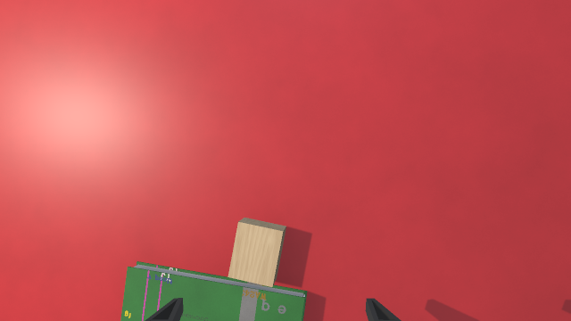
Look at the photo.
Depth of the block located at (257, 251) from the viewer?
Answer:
Approximately 0.293 metres
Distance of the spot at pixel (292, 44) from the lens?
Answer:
Approximately 0.309 metres
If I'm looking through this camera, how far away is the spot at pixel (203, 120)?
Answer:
Approximately 0.317 metres
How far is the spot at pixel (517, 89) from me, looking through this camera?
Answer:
Approximately 0.291 metres
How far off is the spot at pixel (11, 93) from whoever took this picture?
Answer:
Approximately 0.336 metres
